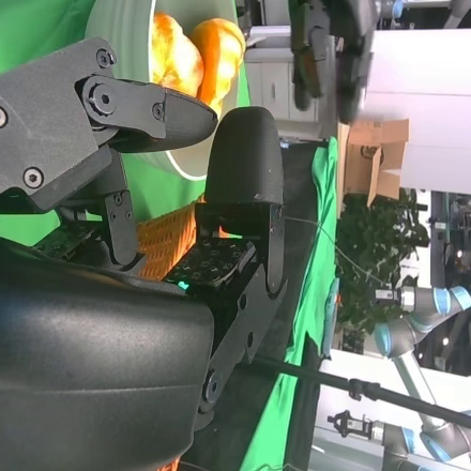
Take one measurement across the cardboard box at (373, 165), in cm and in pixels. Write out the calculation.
Real size ~ 47.2 cm
Edge pixels: (373, 121), (373, 200)
Size in pixels = 200 - 121 = 79 px
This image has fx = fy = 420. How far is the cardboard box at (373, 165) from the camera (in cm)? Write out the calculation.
Distance from the camera = focal length * real size / size in pixels = 420 * 47.2 / 79 = 250.9 cm
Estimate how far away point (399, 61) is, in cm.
230.8
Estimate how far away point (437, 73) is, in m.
2.290
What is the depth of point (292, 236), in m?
1.167
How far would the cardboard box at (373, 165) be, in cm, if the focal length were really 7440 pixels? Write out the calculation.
Distance from the camera = focal length * real size / size in pixels = 7440 * 47.2 / 79 = 4445.2 cm
